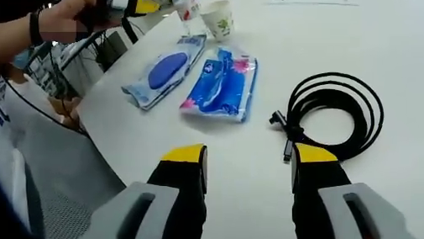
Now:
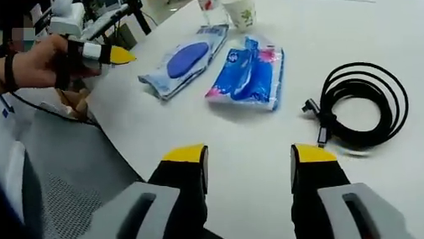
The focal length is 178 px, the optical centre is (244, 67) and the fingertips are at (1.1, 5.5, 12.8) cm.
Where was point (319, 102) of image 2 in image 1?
[286, 114]
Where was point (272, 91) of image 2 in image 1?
[242, 102]
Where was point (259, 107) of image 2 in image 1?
[227, 118]
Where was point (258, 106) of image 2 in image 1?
[226, 118]
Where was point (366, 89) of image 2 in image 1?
[340, 99]
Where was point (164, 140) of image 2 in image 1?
[144, 149]
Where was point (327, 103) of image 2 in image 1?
[295, 116]
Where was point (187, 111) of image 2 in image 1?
[163, 121]
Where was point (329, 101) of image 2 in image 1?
[296, 114]
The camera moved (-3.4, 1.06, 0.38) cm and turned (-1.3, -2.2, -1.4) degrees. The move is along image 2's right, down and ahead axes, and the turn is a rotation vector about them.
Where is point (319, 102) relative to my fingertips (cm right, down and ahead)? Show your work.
Same point in image 1: (286, 114)
Lens distortion: too large to triangulate
Estimated depth ≈ 21.7 cm
Right of the camera ≈ 10.0 cm
Down from the camera ≈ 4.7 cm
Offset = (right, down, depth) - fingertips = (10.0, 4.7, 21.7) - (1.1, 5.5, 12.8) = (8.9, -0.8, 8.9) cm
Between the fingers? no
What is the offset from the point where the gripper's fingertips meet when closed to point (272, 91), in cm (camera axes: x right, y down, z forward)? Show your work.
Same point in image 1: (242, 102)
Lens distortion: small
Without the rotation = (242, 102) rotated by (1.3, 2.2, 1.4) degrees = (248, 98)
Disparity in x = 248 - 272 = -24 px
Pixels from centre = 248 - 244 = 4 px
Depth = (focal length × move right - pixels from centre × move ahead) / disparity = (178 × (-3.4) - 4 × 0.38) / (-24) = (-605.2 - 1.52) / (-24) = -606.72 / (-24) = 25.3 cm
Right of the camera = (x - centre x) × depth / focal length = (272 - 244) × 25.3 / 178 = 4.0 cm
Down from the camera = (y - centre y) × depth / focal length = (91 - 67) × 25.3 / 178 = 3.4 cm
Offset = (right, down, depth) - fingertips = (4.0, 3.4, 25.3) - (1.1, 5.5, 12.8) = (2.9, -2.1, 12.5) cm
Between the fingers? no
